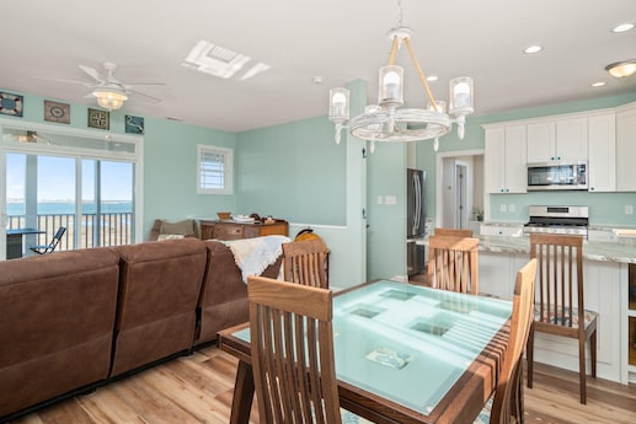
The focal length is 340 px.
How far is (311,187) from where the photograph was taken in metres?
5.78

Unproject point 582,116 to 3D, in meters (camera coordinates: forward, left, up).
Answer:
(4.31, -3.47, 1.26)

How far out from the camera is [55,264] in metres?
1.94

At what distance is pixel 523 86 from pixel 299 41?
114 inches

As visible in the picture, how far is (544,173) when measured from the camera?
4.64m

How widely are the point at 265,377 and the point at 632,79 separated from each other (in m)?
5.06

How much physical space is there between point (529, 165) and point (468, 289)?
3.41 metres

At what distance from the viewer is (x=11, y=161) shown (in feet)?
15.5

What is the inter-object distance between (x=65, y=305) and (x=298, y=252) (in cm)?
131

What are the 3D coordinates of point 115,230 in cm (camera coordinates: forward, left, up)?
(566, 324, -29)

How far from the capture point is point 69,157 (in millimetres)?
5185

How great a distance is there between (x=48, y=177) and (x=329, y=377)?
5.76m

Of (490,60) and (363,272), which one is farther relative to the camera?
(363,272)

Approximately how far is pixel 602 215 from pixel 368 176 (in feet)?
10.6

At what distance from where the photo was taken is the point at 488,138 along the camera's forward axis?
5.12 m

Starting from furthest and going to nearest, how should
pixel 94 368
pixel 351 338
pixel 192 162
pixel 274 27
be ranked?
pixel 192 162 > pixel 274 27 > pixel 94 368 > pixel 351 338

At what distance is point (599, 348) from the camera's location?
2387mm

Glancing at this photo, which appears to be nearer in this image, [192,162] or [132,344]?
[132,344]

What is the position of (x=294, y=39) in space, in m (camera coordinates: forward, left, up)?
(2.94, 0.20, 1.49)

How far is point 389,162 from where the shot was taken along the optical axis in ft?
16.4

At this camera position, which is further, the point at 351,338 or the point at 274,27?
the point at 274,27

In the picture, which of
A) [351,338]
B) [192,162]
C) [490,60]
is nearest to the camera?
[351,338]

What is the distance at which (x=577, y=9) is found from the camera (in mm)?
2360
